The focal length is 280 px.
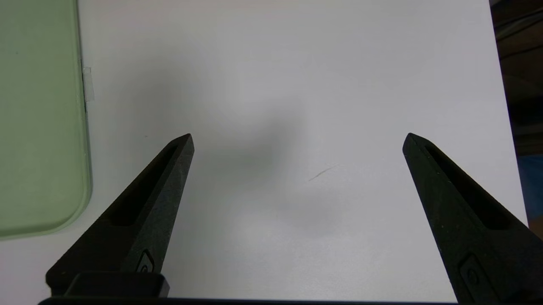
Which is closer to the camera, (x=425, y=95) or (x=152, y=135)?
(x=152, y=135)

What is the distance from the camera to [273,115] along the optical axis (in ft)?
0.839

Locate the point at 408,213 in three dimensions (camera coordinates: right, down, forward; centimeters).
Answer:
(12.6, 5.6, 25.7)

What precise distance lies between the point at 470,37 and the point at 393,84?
0.100m

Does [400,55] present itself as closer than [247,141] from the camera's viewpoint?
No

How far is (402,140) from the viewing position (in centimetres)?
26.3

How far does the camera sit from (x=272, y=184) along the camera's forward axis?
25.0cm

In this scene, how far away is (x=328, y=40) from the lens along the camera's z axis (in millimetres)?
267

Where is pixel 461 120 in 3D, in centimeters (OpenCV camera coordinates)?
(18.5, -3.4, 27.0)

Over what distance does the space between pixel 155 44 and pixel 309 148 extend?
0.172 metres

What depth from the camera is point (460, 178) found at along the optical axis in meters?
0.085

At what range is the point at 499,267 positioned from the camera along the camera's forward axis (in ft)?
0.202

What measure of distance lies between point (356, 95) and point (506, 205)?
18.2cm

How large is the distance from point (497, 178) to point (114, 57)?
0.382 metres

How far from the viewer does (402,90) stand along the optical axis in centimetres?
26.8

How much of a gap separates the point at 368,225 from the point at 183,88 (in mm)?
212

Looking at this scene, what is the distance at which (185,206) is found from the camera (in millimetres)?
242

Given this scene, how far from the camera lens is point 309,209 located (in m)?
0.250

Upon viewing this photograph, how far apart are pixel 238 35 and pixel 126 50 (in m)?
0.104

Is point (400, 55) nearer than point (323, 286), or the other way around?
point (323, 286)

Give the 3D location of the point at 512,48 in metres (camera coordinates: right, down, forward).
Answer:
(0.488, -0.216, 0.558)
